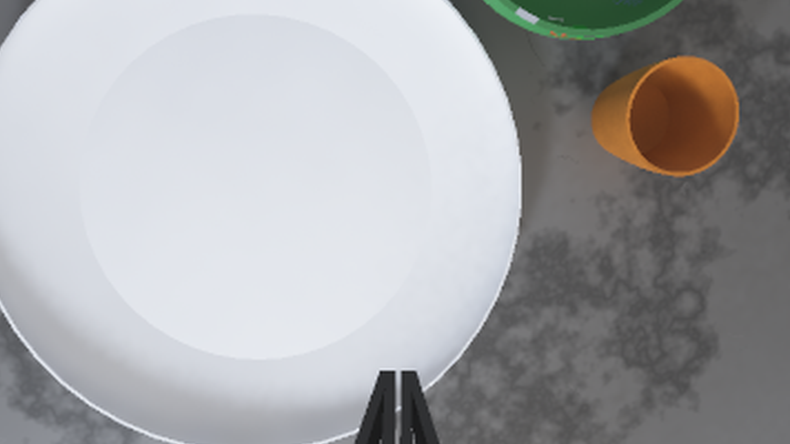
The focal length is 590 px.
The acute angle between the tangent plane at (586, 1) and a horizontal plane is 39°.
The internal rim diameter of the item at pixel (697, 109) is 4.2 cm.
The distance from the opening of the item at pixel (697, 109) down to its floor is 3.7 cm.
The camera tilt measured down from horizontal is 78°.
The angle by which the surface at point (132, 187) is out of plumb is 90°.
